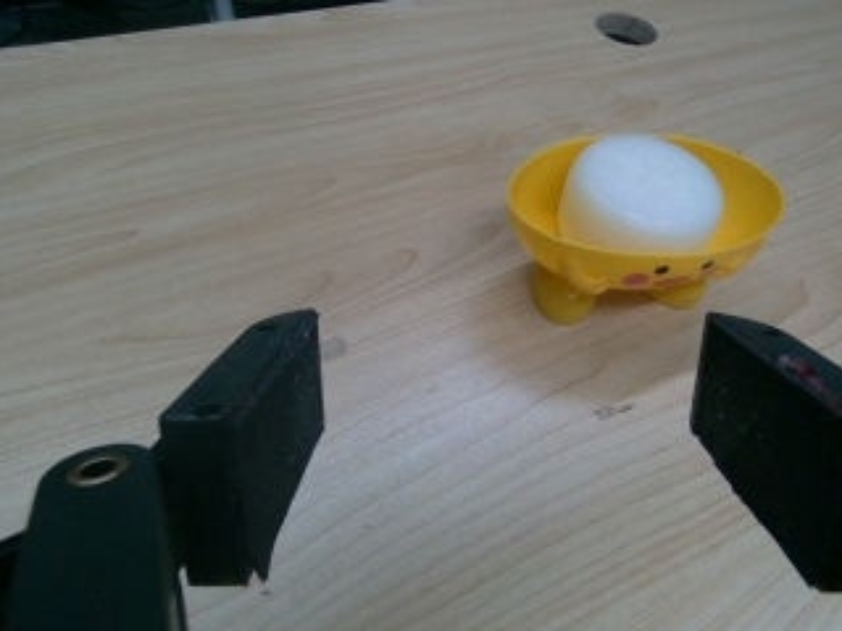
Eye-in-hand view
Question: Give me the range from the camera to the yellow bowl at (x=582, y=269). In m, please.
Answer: 0.228 m

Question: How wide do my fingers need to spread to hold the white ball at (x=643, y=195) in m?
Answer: 0.065 m

